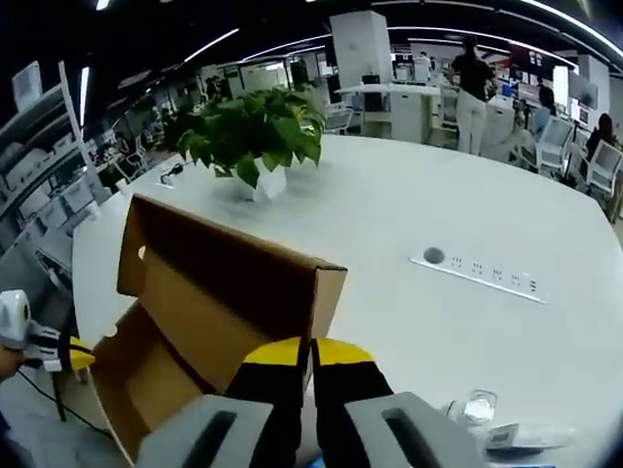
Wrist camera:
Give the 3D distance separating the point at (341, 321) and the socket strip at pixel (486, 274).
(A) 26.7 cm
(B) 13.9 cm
A
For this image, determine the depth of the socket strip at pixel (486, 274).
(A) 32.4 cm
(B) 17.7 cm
A
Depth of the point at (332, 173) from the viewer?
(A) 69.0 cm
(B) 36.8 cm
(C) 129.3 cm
A
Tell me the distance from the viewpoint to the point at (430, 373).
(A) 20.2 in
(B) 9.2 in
B
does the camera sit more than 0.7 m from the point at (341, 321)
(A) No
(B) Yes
A
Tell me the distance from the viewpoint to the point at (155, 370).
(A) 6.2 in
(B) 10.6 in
B
